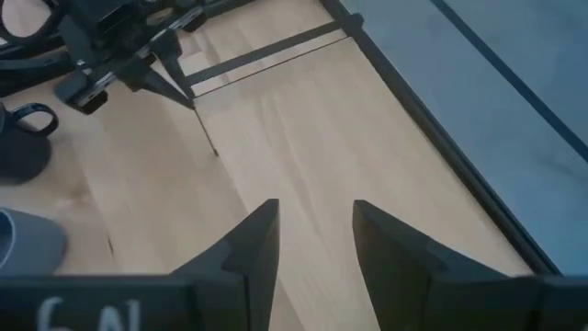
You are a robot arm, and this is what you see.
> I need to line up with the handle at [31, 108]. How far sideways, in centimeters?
34.5 centimeters to the left
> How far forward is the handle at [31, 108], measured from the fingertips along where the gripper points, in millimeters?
284 millimeters
